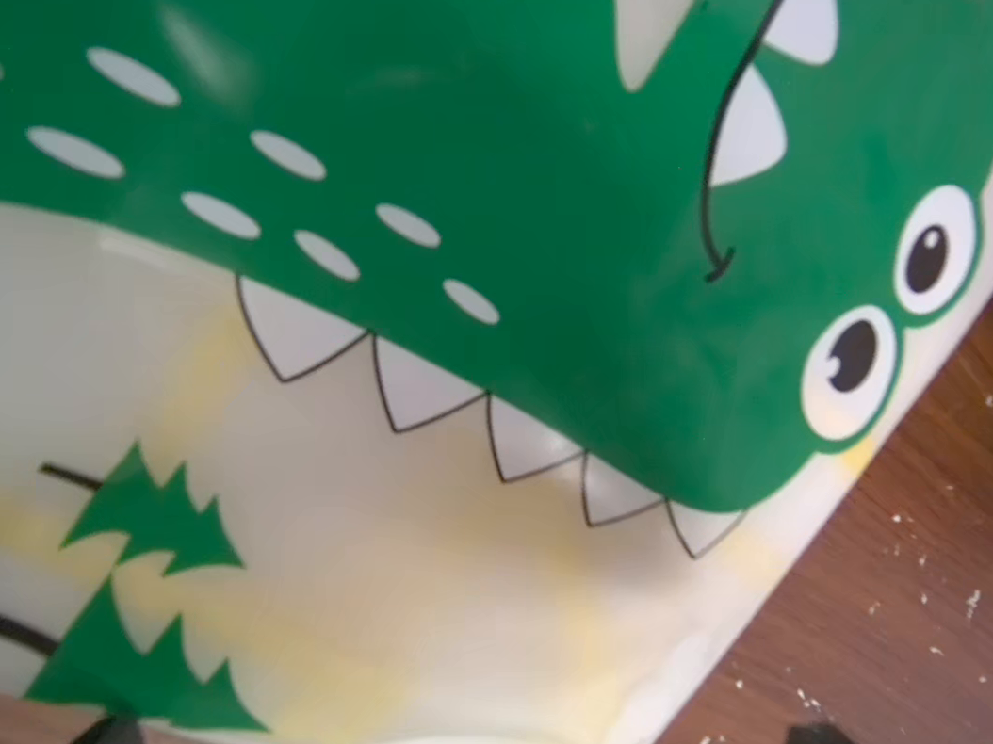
**On which side, left or right, of the fingers is the dinosaur bag at x=292, y=219?**
left

**Find the depth of the dinosaur bag at x=292, y=219. [cm] Digits only.**
8

